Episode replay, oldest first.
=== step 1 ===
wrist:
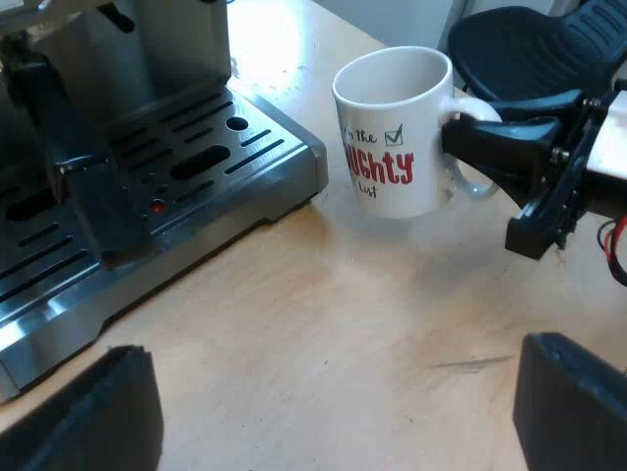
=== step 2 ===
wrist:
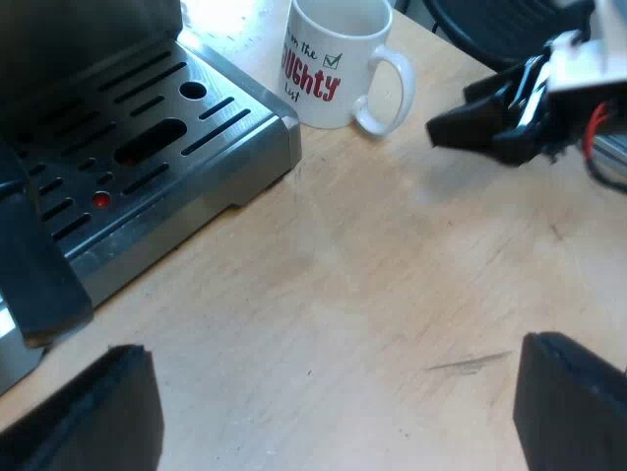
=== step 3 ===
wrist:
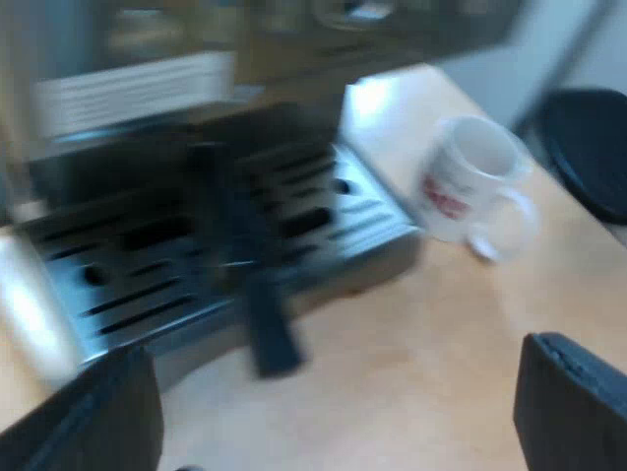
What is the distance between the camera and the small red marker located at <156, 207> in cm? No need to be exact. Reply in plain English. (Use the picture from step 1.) The depth is 43 cm.
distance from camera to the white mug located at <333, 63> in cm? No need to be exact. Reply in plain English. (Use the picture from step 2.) 46 cm or so.
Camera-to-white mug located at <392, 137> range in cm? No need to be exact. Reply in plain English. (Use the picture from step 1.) 38 cm or so.
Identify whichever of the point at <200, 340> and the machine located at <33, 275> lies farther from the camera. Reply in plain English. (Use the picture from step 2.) The point at <200, 340> is more distant.
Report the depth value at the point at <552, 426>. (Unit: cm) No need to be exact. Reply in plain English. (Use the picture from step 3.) That's 10 cm.
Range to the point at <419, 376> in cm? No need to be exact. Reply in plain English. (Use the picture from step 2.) 40 cm.
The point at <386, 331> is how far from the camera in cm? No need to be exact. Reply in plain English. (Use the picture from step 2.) Close to 41 cm.
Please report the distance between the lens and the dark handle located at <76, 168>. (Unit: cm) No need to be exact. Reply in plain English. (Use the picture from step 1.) 25 cm.
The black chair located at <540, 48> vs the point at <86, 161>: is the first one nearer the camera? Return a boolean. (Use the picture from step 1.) false
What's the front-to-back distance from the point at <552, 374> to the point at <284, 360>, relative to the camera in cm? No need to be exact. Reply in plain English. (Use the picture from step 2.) I'd say 28 cm.
